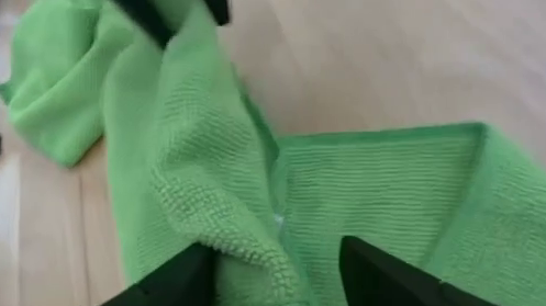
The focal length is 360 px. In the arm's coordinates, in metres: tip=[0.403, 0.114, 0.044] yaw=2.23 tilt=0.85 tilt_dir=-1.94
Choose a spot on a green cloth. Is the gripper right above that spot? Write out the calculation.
Green cloth: pixel (435, 192)
Spot straight below the gripper: (274, 251)
Gap right in the image ~ 0.046 m
Gap up in the image ~ 0.027 m
Image right, in the arm's axes = (cos(yaw), sin(yaw)) = (cos(2.23), sin(2.23)) = (-0.612, 0.790)
Image up, in the arm's axes = (-sin(yaw), cos(yaw)) = (-0.790, -0.612)
Move = gap right * image right + gap up * image up = 0.046 * (-0.612, 0.790) + 0.027 * (-0.790, -0.612) = (-0.049, 0.020) m
Target = tip + move = (0.403, 0.114) + (-0.049, 0.020) = (0.354, 0.134) m
Length of the move = sqrt((-0.049)**2 + 0.020**2) = 0.053 m
Lined up (within 0.02 m)? 0.053 >= 0.02, so no
